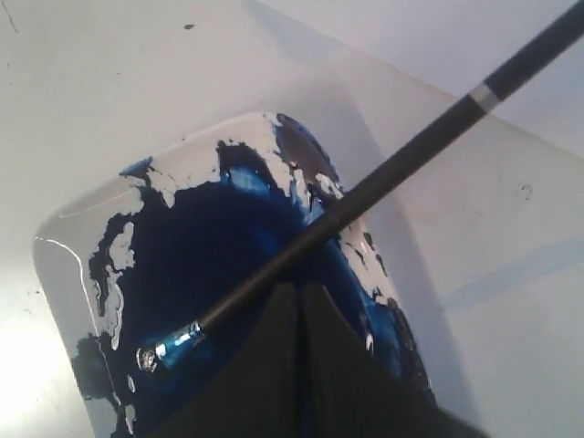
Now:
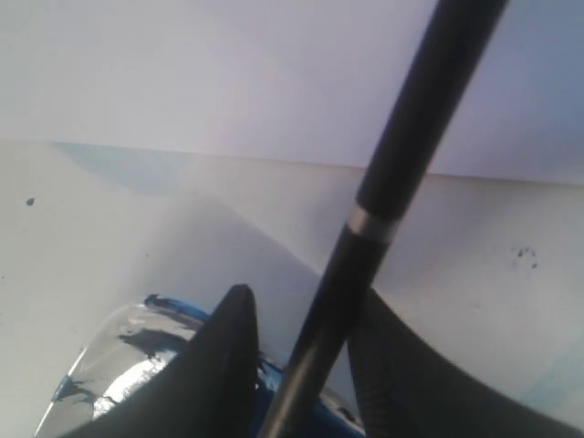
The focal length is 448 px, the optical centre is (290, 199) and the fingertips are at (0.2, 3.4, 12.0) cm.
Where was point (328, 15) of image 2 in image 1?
out of view
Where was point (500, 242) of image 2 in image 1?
[515, 177]
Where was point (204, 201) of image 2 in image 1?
[331, 80]
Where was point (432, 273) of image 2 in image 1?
[460, 183]
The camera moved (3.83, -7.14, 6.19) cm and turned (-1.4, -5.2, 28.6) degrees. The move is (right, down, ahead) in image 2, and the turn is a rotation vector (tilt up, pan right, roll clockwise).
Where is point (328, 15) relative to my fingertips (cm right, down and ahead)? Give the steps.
Match in image 1: out of view, so can't triangulate
Estimated depth ≈ 11.4 cm
Right of the camera = (x − centre x) × depth / focal length = (328 − 290) × 11.4 / 448 = 1.0 cm
Down from the camera = (y − centre y) × depth / focal length = (15 − 199) × 11.4 / 448 = -4.7 cm
Offset = (right, down, depth) − fingertips = (1.0, -4.7, 11.4) − (0.2, 3.4, 12.0) = (0.8, -8.1, -0.6) cm
Between the fingers? no
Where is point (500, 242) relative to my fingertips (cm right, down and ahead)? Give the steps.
Match in image 1: (515, 177)
Lens distortion: small
With the camera's turn undone = (515, 177) rotated by (1.4, 5.2, -28.6) degrees = (524, 44)
Shift in y = 44 − 242 = -198 px
Pixels from centre = 44 − 199 = -155 px
Depth = (focal length × move down − pixels from centre × move ahead) / shift = (448 × (-7.14) − (-155) × 6.19) / (-198) = (-3198.72 − (-959.45)) / (-198) = -2239.27 / (-198) = 11.3 cm
Right of the camera = (x − centre x) × depth / focal length = (500 − 290) × 11.3 / 448 = 5.3 cm
Down from the camera = (y − centre y) × depth / focal length = (242 − 199) × 11.3 / 448 = 1.1 cm
Offset = (right, down, depth) − fingertips = (5.3, 1.1, 11.3) − (0.2, 3.4, 12.0) = (5.1, -2.3, -0.7) cm
Between the fingers? no
